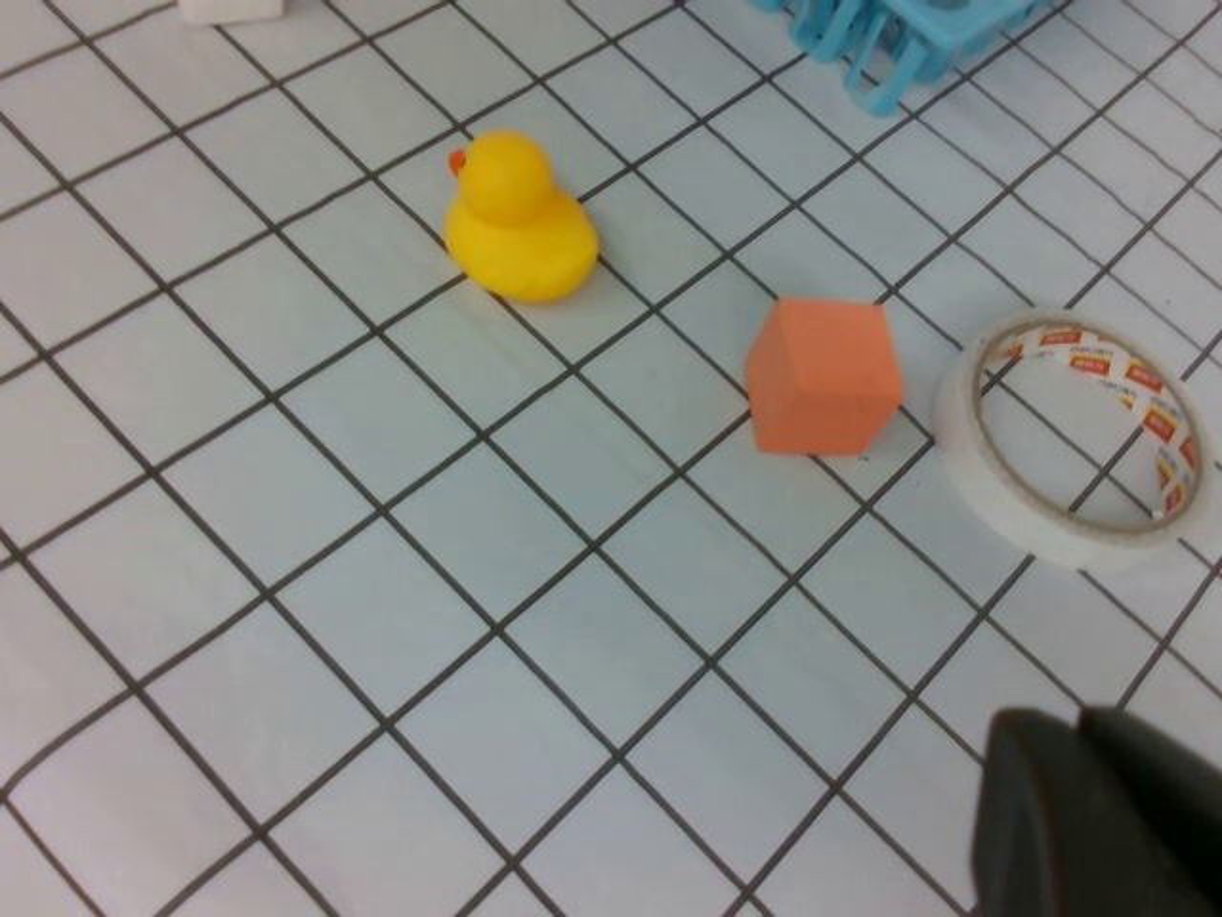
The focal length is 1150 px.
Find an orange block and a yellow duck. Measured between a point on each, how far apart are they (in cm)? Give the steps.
Orange block: at (825, 383), depth ≈ 35.0 cm
Yellow duck: at (520, 237), depth ≈ 36.8 cm
Gap in the image plane ≈ 10.5 cm
Depth gap = 36.8 - 35.0 = 1.8 cm
Straight-line distance = √(gap in the image plane² + depth gap²) = √(10.5² + 1.8²) = 10.7 cm
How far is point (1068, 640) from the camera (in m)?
0.372
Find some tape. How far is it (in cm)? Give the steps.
Location: (1020, 514)
Edges: (1007, 321), (1136, 562)
Size in pixels = √((1136 - 1007)² + (562 - 321)²) = 273 px
Real size ≈ 9.2 cm
Depth = focal length × real size / size in pixels = 1150 × 9.2 / 273 = 38.8 cm
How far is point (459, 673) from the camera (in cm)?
31.8
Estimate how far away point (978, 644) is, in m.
0.363
